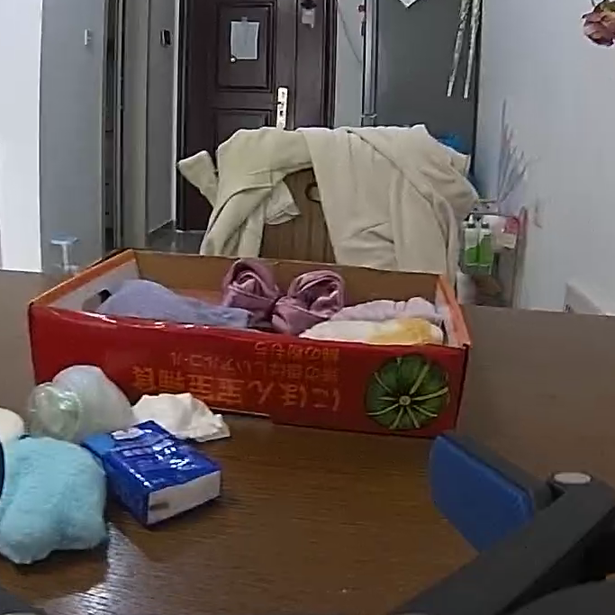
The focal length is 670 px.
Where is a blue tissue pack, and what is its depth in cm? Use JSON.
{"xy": [159, 475], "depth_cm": 35.2}
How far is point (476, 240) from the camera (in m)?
1.996
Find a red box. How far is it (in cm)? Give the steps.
Position in the image: (284, 377)
Edge pixels: (29, 316), (467, 360)
Span in pixels = sqrt((467 - 29)^2 + (360 - 316)^2) = 440 px
Actual span: about 31.9 cm
Depth = focal length * actual span / span in pixels = 670 * 31.9 / 440 = 48.6 cm
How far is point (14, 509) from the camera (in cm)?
31.0
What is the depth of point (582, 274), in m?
1.442
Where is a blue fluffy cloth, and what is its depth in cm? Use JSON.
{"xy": [54, 487], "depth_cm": 32.1}
